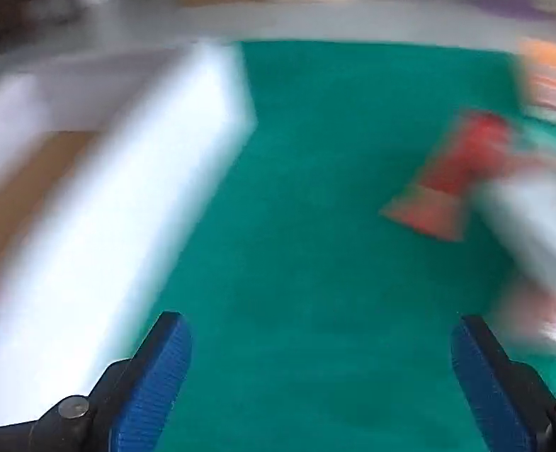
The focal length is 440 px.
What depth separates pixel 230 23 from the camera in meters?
2.428

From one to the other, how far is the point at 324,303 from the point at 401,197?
0.389ft

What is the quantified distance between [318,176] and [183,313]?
0.170 m

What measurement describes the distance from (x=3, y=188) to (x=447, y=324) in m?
0.502

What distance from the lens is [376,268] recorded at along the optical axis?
30.7 cm

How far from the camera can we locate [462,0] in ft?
7.059

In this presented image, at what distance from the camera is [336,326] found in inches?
10.98

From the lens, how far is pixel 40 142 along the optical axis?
0.519 metres

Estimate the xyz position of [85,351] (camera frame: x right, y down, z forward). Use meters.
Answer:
(-0.122, 0.079, 0.249)

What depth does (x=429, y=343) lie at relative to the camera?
0.839 ft

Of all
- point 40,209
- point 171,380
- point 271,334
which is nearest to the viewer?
point 171,380

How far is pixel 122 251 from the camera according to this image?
0.918 ft

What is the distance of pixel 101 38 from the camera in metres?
2.788

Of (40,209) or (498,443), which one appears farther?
(40,209)

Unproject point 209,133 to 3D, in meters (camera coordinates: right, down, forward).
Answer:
(-0.062, -0.081, 0.381)

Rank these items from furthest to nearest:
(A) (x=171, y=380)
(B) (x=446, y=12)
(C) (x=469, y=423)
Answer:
1. (B) (x=446, y=12)
2. (C) (x=469, y=423)
3. (A) (x=171, y=380)

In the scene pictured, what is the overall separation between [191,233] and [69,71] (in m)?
0.286

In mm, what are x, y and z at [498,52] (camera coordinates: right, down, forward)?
(301, -238, 514)

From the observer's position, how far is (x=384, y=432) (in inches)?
8.72

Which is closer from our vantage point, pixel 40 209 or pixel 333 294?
pixel 333 294

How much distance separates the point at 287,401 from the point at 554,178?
219 millimetres

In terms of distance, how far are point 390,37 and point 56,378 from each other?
203.9 centimetres

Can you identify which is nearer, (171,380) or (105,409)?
(105,409)
